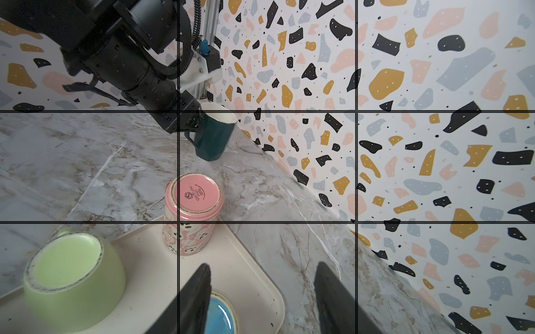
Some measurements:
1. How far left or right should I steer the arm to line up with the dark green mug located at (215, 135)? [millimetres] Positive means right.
-99
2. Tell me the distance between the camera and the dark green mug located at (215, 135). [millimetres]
406
